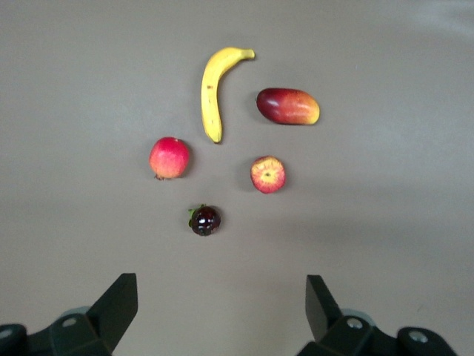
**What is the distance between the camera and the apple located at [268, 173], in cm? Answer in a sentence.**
Looking through the camera, the apple located at [268, 173] is about 53.3 cm away.

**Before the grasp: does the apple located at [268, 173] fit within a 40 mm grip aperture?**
No

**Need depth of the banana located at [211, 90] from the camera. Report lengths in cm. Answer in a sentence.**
Along the camera's viewing axis, the banana located at [211, 90] is 54.4 cm out.

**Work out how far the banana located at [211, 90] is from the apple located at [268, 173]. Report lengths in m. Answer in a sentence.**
The estimated distance from the apple located at [268, 173] to the banana located at [211, 90] is 0.192 m.

